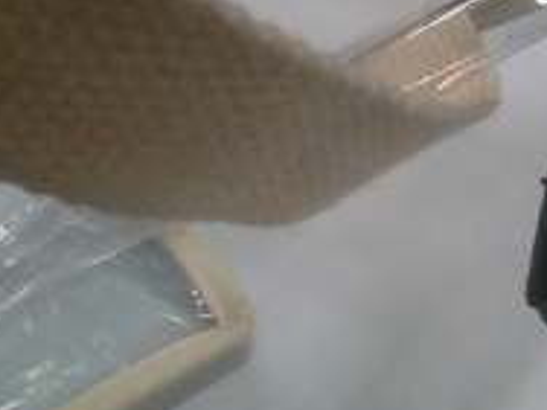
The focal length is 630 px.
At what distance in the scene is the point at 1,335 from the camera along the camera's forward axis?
0.155 m

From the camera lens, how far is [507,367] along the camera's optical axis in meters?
0.214

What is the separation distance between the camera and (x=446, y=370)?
0.204 m

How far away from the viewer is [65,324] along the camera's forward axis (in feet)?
0.539

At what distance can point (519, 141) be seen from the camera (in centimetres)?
32.6

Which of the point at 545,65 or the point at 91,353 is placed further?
the point at 545,65

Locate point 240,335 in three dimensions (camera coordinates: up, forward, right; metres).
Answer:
(-0.035, 0.175, -0.010)

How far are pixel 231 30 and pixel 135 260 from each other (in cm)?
15.2

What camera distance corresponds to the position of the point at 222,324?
17.5cm

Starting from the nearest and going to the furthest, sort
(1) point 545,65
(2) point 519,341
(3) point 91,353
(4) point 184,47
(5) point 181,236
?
(4) point 184,47
(3) point 91,353
(5) point 181,236
(2) point 519,341
(1) point 545,65

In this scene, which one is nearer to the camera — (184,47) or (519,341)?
(184,47)

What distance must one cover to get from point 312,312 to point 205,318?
0.122 feet

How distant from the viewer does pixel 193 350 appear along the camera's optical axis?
0.542 feet

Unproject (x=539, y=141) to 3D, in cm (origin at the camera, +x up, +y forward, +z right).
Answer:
(3.3, 33.3, 12.9)

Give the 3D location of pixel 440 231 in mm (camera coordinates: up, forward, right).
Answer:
(-9, 253, 62)

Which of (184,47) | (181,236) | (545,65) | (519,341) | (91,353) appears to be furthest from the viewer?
(545,65)

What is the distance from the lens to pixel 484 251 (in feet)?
0.831

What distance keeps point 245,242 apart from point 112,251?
0.159 ft

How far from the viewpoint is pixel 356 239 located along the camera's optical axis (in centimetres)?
23.3

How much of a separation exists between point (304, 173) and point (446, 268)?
7.35 inches

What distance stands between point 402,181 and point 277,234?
72 mm

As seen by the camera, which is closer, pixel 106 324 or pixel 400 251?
pixel 106 324

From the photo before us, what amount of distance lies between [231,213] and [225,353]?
123 millimetres
